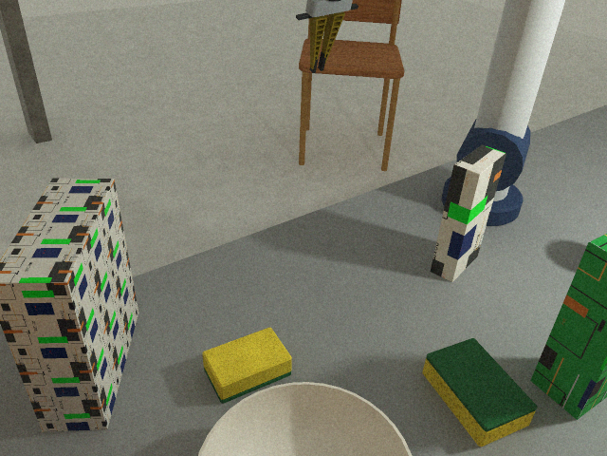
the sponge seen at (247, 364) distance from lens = 62 cm.
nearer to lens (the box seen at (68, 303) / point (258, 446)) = The box seen at (68, 303).
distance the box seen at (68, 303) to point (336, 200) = 179 cm.
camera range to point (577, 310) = 57 cm.
